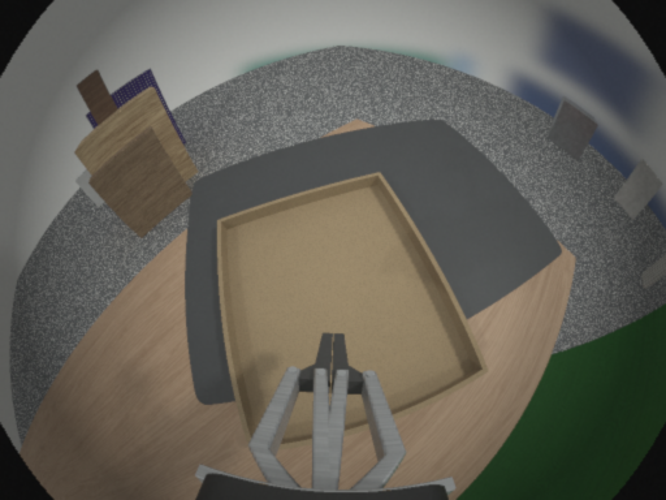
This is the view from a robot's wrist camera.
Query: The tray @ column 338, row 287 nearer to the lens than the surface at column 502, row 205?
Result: yes
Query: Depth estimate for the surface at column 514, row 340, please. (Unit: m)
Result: The depth is 0.207 metres.
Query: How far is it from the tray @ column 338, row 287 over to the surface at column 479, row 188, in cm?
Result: It comes to 29.1 centimetres.
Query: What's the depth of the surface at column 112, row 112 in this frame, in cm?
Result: Roughly 90.9 centimetres from the viewpoint.
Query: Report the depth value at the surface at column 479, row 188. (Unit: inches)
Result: It's about 13.1 inches away.
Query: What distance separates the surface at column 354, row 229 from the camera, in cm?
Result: Maybe 30.1 centimetres.
